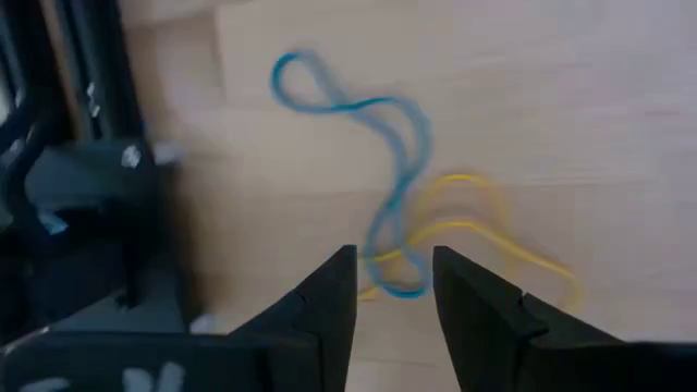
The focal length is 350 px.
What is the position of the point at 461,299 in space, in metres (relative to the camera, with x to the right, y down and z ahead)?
(0.025, 0.023, 0.081)

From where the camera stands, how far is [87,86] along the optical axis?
0.595 ft

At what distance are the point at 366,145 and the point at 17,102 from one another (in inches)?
7.44

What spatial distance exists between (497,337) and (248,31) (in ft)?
0.553

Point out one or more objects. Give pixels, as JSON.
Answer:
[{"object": "blue rubber band", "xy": [398, 163]}]

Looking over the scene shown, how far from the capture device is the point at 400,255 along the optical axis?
0.573 feet

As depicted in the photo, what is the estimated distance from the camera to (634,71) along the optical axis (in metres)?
0.131

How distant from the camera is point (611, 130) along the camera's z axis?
5.40 inches

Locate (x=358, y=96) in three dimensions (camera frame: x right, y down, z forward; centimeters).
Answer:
(0.3, -4.7, 16.2)

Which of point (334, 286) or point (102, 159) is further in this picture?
point (102, 159)

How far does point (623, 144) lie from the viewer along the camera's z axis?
0.449 feet

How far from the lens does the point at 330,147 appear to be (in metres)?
0.172

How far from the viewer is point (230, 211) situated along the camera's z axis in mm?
197

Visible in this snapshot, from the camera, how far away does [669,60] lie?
12.7 centimetres

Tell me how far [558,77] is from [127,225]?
217 millimetres

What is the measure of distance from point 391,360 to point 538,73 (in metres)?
0.156

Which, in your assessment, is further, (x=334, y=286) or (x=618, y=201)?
(x=618, y=201)

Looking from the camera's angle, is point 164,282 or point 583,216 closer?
point 583,216
